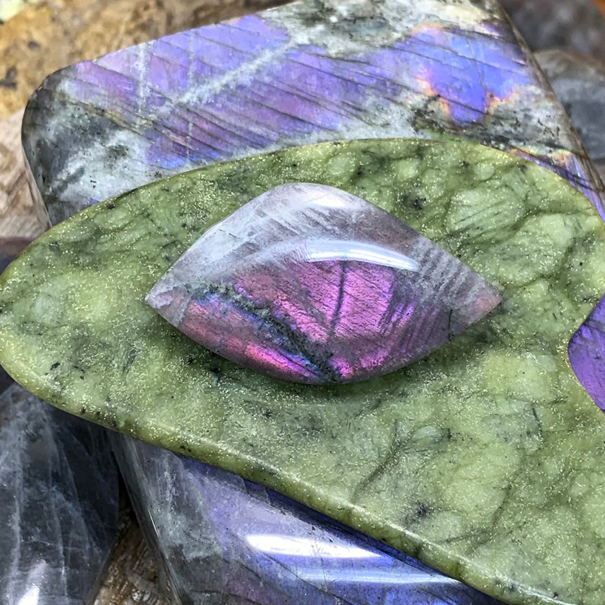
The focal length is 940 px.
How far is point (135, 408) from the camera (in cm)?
8.7
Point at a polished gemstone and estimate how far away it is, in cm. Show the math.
Location: (320, 289)
Edges: (158, 282), (500, 299)
Apparent size = √((500 − 158)² + (299 − 282)²) = 342 px
Physical size ≈ 3.1 cm
Distance from the camera = focal length × physical size / apparent size = 940 × 3.1 / 342 = 8.5 cm
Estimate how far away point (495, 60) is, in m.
0.110
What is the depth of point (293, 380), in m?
0.087
